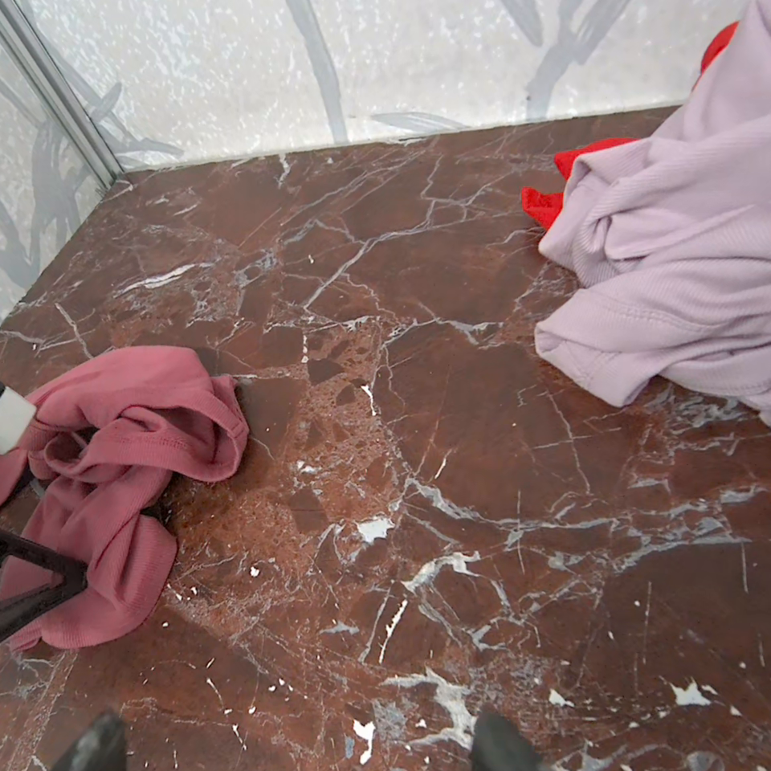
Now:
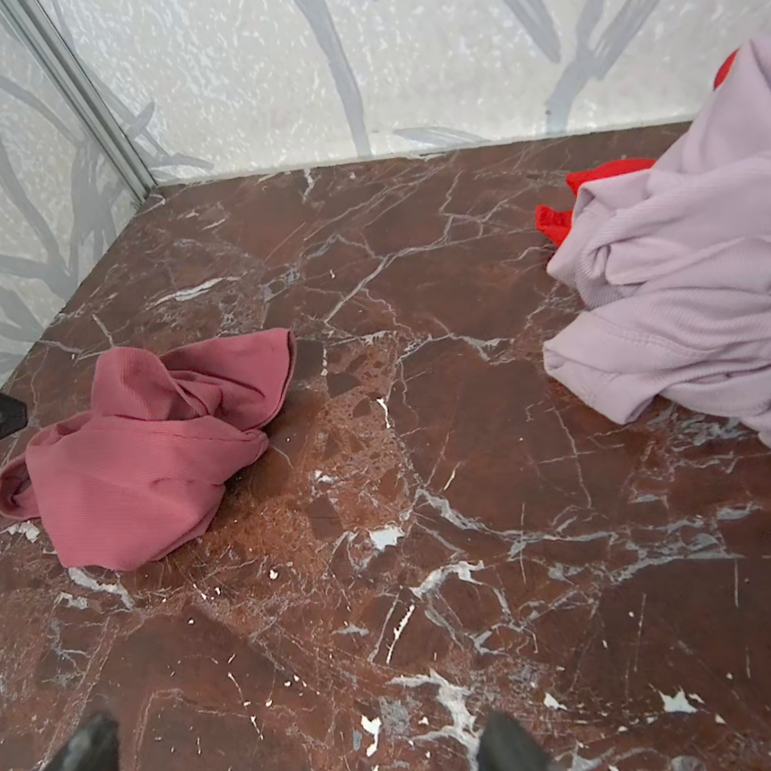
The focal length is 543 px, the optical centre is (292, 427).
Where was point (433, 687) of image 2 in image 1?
[430, 687]
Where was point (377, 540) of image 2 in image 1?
[366, 533]
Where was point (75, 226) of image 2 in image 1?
[36, 212]
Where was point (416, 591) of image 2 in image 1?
[408, 585]
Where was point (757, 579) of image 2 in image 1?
[766, 563]
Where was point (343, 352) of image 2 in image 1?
[324, 339]
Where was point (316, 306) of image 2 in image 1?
[294, 292]
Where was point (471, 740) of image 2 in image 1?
[471, 742]
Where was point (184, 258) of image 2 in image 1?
[153, 244]
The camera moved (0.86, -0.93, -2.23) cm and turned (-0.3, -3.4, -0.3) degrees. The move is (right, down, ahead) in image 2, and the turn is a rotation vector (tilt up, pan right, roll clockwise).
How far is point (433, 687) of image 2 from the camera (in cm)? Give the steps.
In image 1: (430, 687)
Lens distortion: small, but non-square pixels can throw off triangulation
Estimated depth ≈ 28.1 cm
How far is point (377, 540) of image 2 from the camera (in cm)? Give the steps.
In image 1: (366, 533)
Lens distortion: small
Corrected for the turn = (366, 533) rotated by (0.3, 3.4, 0.3) degrees = (398, 532)
Parallax in x = 398 - 377 = 21 px
Pixels from centre = 398 - 292 = 106 px
Depth = (focal length * move right - pixels from centre * move ahead) / parallax = (543 * 0.86 - 106 * (-2.23)) / 21 = (466.98 - (-236.38)) / 21 = 703.36 / 21 = 33.5 cm
